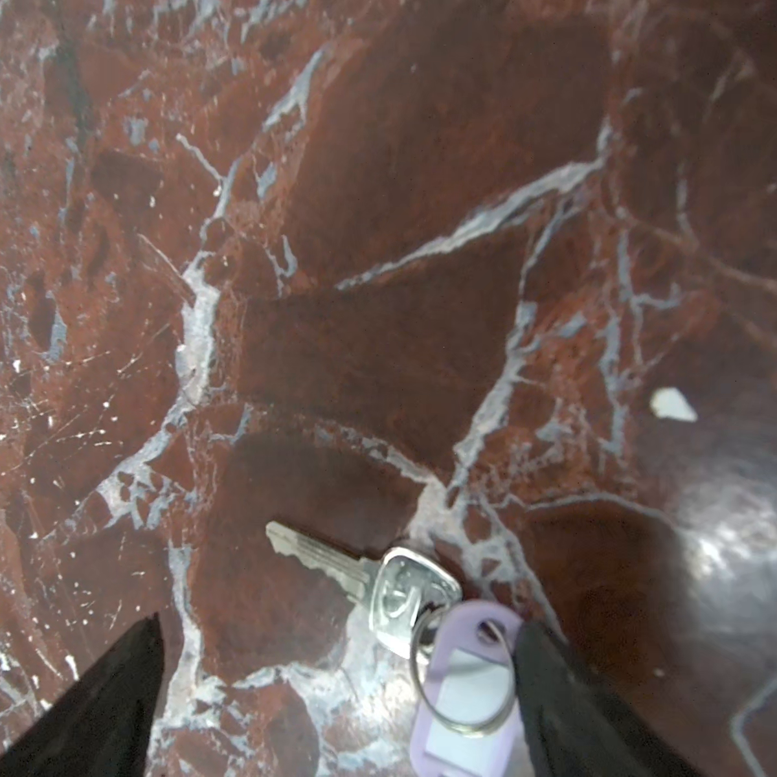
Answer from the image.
Where is the silver key at 401,584 vertically in the frame compared to the lilac key tag at 461,743, up or down?
Up
As seen from the wrist camera, should the lilac key tag at 461,743 be pushed left or right so that it lines up with the gripper?
Left
is the robot's hand on the left or right of the silver key at 401,584 in this shot?
Left
